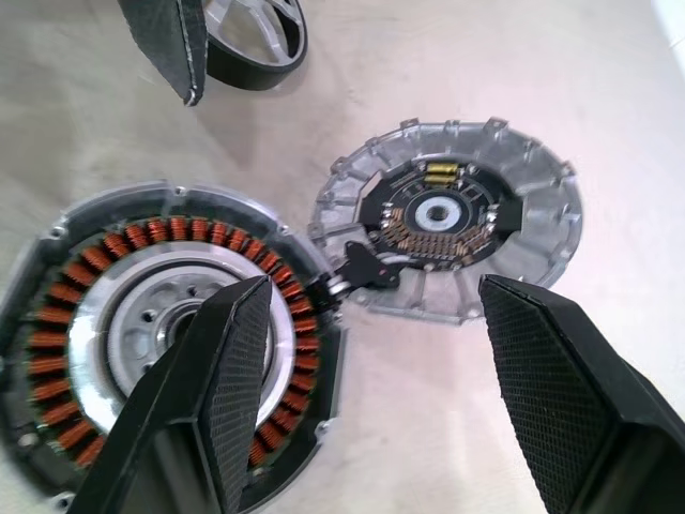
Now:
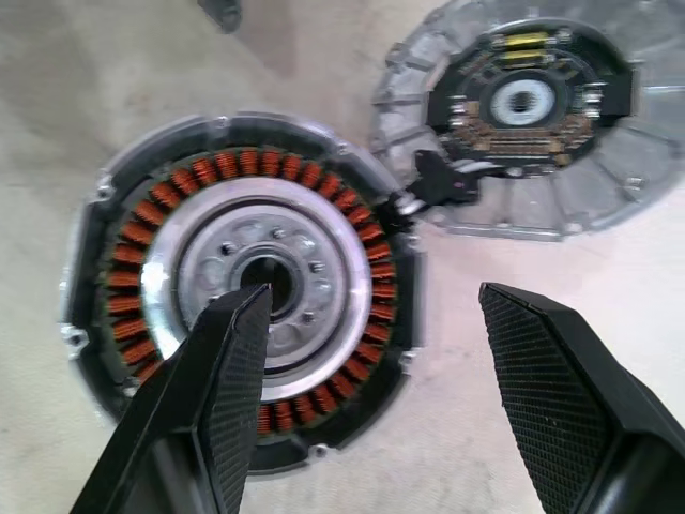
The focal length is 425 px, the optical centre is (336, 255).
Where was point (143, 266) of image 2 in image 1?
[79, 305]
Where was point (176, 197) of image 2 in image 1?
[125, 248]
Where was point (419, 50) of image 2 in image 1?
[359, 165]
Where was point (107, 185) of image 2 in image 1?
[62, 227]
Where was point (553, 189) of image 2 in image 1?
[458, 282]
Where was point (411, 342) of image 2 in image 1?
[329, 413]
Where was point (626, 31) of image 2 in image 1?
[515, 172]
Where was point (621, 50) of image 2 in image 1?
[511, 185]
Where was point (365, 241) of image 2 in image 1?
[294, 314]
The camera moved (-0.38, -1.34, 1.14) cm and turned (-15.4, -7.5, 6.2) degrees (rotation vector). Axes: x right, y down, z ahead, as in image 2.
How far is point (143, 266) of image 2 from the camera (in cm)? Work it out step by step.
Match in image 1: (79, 305)
Lens distortion: small
Corrected for the turn = (79, 305) rotated by (15.4, 7.5, -6.2) degrees = (151, 213)
Parallax in y = 213 - 266 = -53 px
Pixels from centre = 213 - 255 = -42 px
Depth = (focal length × move down - pixels from centre × move ahead) / parallax = (425 × (-1.34) - (-42) × 1.14) / (-53) = (-569.5 - (-47.88)) / (-53) = -521.62 / (-53) = 9.8 cm
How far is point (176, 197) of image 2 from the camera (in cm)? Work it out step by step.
Match in image 1: (125, 248)
Lens distortion: small
Corrected for the turn = (125, 248) rotated by (15.4, 7.5, -6.2) degrees = (179, 154)
Parallax in y = 154 - 197 = -43 px
Pixels from centre = 154 - 255 = -101 px
Depth = (focal length × move down - pixels from centre × move ahead) / parallax = (425 × (-1.34) - (-101) × 1.14) / (-43) = (-569.5 - (-115.14)) / (-43) = -454.36 / (-43) = 10.6 cm
